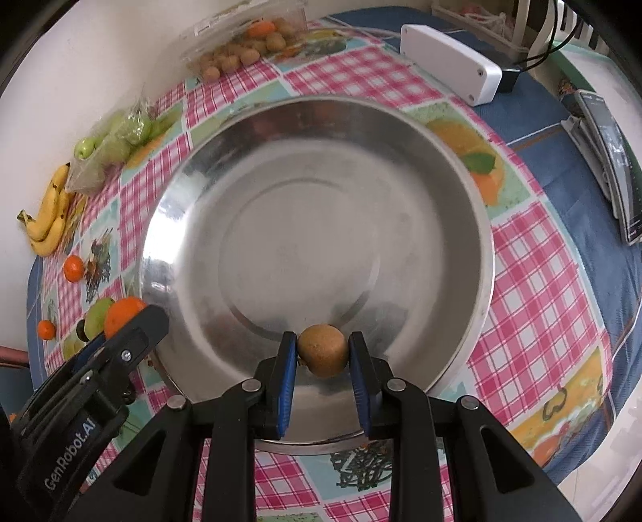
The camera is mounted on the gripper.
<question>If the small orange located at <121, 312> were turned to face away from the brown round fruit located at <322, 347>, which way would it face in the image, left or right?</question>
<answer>left</answer>
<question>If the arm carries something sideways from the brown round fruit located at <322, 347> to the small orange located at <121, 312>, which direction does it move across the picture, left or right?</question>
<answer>left</answer>
